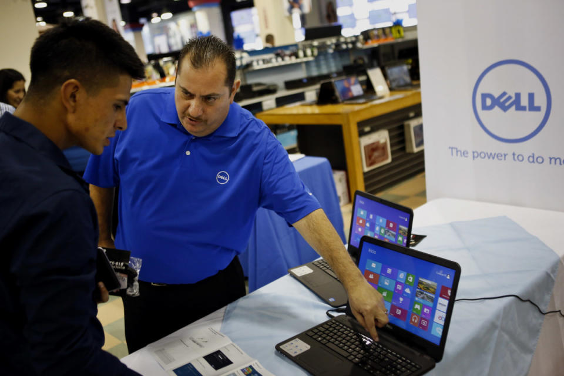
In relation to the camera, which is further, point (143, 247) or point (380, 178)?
point (380, 178)

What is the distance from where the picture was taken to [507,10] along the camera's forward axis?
6.95 feet

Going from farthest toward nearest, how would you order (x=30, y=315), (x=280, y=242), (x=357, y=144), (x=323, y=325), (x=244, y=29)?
(x=244, y=29), (x=357, y=144), (x=280, y=242), (x=323, y=325), (x=30, y=315)

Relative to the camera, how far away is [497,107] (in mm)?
2271

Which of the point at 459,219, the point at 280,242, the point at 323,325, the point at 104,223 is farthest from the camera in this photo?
the point at 280,242

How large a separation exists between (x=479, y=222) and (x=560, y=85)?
68 cm

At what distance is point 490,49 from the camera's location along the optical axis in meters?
2.22

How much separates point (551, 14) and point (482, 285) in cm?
121

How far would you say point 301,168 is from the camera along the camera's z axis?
3201 mm

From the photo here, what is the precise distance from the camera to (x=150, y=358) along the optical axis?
53.2 inches

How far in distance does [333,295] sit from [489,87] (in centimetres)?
134

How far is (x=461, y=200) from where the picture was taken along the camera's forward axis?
254cm

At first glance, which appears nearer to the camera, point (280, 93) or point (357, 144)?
point (357, 144)

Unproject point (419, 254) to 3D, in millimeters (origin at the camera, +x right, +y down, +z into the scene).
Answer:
(376, 182, 1299)

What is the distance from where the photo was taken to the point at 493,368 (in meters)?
1.37

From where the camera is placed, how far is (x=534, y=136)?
2.19 m

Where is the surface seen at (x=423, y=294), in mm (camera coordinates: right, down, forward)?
(383, 289, 1290)

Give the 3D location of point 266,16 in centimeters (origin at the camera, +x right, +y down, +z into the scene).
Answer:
(-30, -336, 932)

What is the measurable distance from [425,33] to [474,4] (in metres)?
0.28

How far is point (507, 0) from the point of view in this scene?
83.0 inches

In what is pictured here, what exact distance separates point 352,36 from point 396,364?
773 centimetres

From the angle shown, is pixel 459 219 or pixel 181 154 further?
pixel 459 219

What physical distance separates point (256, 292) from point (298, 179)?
45 cm
